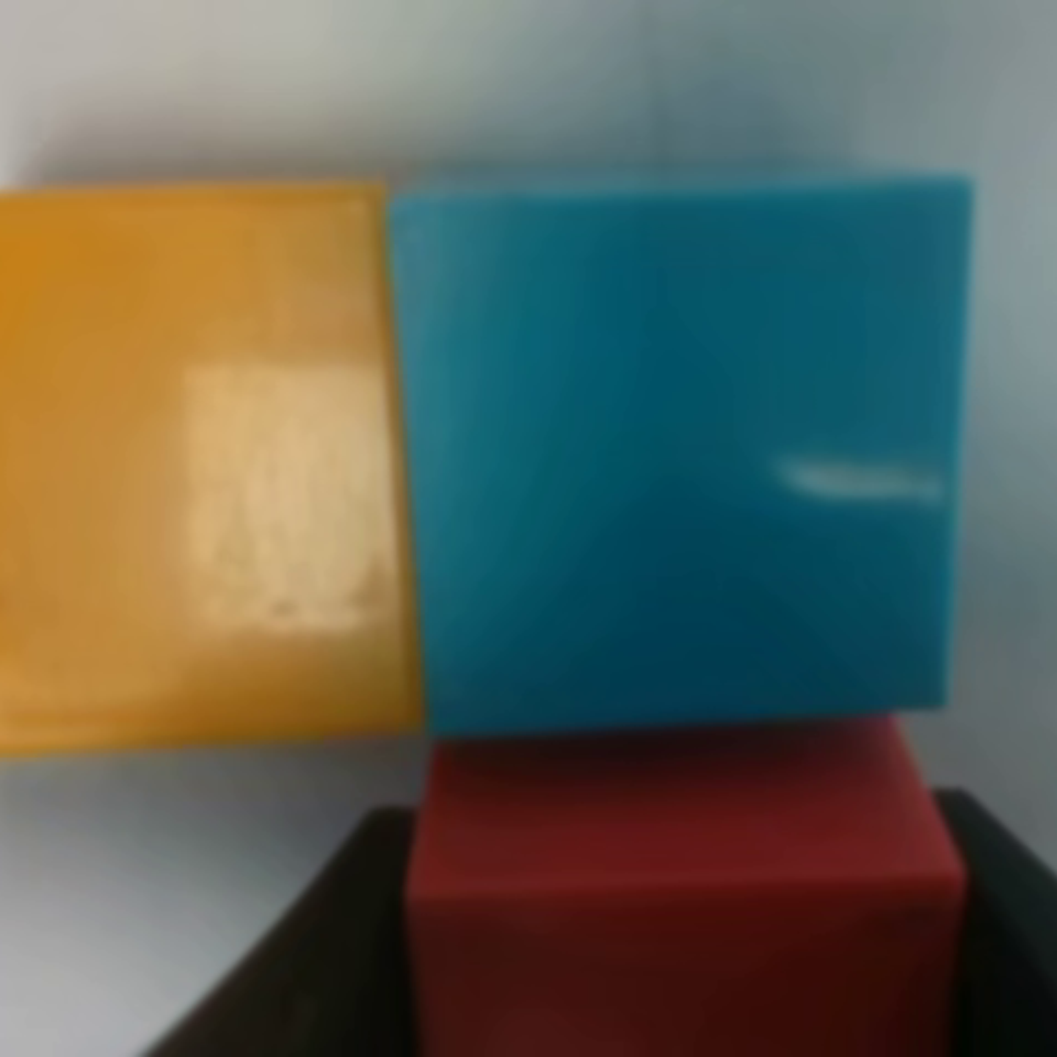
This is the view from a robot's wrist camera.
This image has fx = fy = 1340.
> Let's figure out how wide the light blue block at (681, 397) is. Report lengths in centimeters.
4.1
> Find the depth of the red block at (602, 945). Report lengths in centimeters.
10.9
